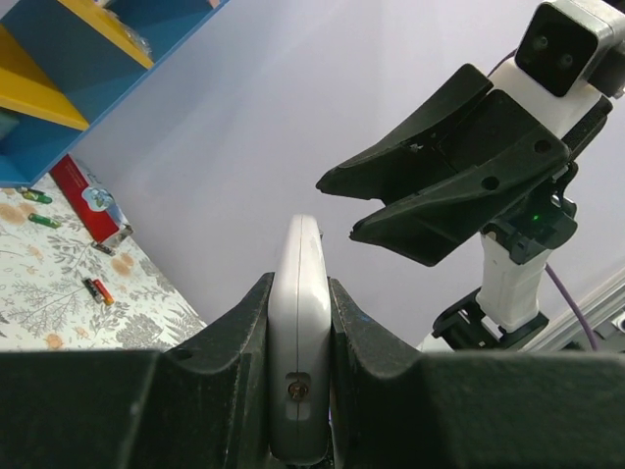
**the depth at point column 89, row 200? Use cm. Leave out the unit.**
65.8

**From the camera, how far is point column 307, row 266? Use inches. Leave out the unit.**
4.7

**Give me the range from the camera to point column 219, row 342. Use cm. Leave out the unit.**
8.1

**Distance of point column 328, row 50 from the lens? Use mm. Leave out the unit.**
767

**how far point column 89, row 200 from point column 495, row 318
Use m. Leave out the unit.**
0.669

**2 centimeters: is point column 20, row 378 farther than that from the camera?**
Yes

